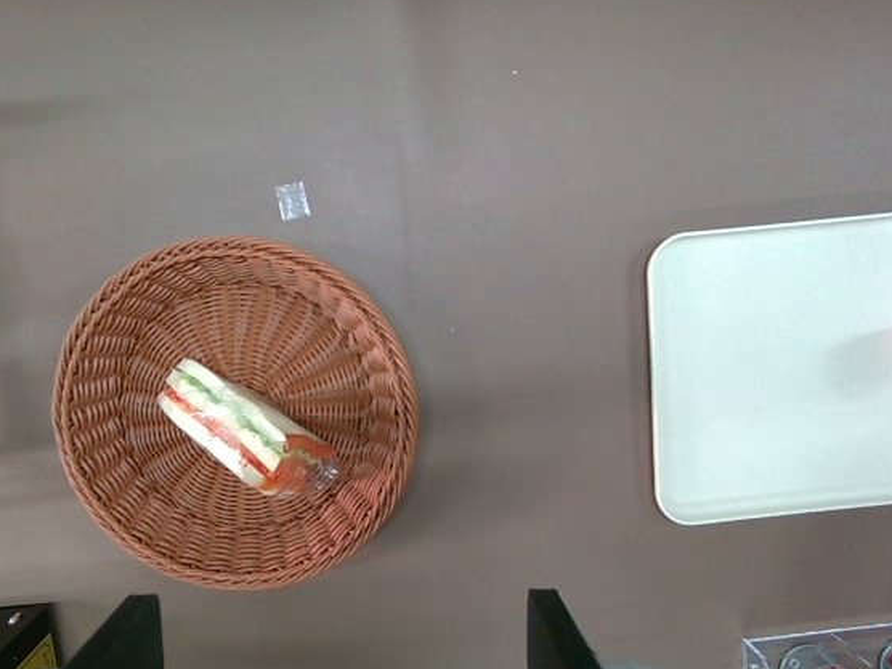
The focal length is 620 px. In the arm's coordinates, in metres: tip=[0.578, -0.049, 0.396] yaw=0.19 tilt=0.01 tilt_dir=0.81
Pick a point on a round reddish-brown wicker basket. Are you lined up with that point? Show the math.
Round reddish-brown wicker basket: at (239, 284)
Spot straight below the gripper: (365, 365)
Gap right in the image ≈ -0.107 m
Gap up in the image ≈ 0.069 m
Image right, in the arm's axes = (cos(yaw), sin(yaw)) = (cos(0.19), sin(0.19)) = (0.982, 0.189)
Image up, in the arm's axes = (-sin(yaw), cos(yaw)) = (-0.189, 0.982)
Move = gap right × image right + gap up × image up = -0.107 × (0.982, 0.189) + 0.069 × (-0.189, 0.982) = (-0.118, 0.048) m
Goal = tip + move = (0.578, -0.049) + (-0.118, 0.048) = (0.460, -0.001) m
Distance to move = √((-0.118)² + 0.048²) = 0.127 m
Lined up (within 0.02 m)? 0.127 ≥ 0.02, so no
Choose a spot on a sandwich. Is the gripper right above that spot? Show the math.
Sandwich: at (246, 430)
Spot straight below the gripper: (365, 365)
Gap right in the image ≈ -0.087 m
Gap up in the image ≈ -0.036 m
Image right, in the arm's axes = (cos(yaw), sin(yaw)) = (cos(0.19), sin(0.19)) = (0.982, 0.189)
Image up, in the arm's axes = (-sin(yaw), cos(yaw)) = (-0.189, 0.982)
Move = gap right × image right + gap up × image up = -0.087 × (0.982, 0.189) + (-0.036) × (-0.189, 0.982) = (-0.079, -0.052) m
Goal = tip + move = (0.578, -0.049) + (-0.079, -0.052) = (0.499, -0.101) m
Distance to move = √((-0.079)² + (-0.052)²) = 0.095 m
Lined up (within 0.02 m)? 0.095 ≥ 0.02, so no
